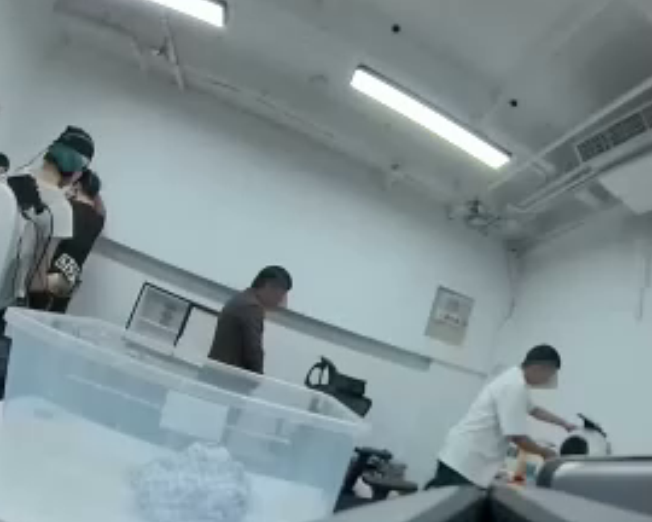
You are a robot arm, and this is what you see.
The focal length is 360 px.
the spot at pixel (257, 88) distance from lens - 3.30m
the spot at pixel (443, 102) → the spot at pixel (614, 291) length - 2.03m
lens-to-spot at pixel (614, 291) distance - 2.20m
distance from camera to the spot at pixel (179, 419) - 0.55m
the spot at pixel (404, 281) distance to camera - 3.56m
